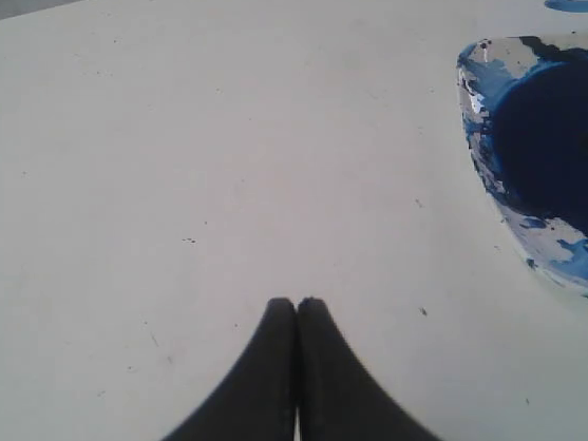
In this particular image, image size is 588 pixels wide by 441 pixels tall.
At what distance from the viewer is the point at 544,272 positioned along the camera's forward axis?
23.5 centimetres

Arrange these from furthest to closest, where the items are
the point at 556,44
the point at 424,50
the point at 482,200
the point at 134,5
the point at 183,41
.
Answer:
the point at 134,5
the point at 183,41
the point at 424,50
the point at 556,44
the point at 482,200

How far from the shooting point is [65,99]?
0.463 meters

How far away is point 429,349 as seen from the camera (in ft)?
0.800

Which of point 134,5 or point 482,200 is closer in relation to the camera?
point 482,200

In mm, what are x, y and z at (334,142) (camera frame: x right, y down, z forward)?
(28, -53, 356)

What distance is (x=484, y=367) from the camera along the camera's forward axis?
0.234m

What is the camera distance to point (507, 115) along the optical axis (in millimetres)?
340

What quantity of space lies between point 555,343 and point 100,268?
0.244 metres

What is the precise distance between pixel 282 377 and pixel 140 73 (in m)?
0.445

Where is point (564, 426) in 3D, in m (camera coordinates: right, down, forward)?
(0.107, 0.081, 0.212)

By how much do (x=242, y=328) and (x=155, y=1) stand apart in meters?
0.482

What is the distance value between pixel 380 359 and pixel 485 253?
0.266 feet

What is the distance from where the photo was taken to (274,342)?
9.5 cm

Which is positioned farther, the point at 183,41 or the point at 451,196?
the point at 183,41

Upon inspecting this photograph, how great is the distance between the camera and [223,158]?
1.193 ft

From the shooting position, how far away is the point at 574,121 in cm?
33.0

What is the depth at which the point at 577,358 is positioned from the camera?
230 mm

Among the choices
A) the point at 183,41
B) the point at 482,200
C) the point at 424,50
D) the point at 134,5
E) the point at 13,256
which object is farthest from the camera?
the point at 134,5

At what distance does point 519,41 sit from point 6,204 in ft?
1.274

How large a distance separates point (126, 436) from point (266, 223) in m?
0.134

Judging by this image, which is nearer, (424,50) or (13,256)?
(13,256)

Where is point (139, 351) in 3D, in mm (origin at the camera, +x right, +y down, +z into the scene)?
(-78, 67, 268)
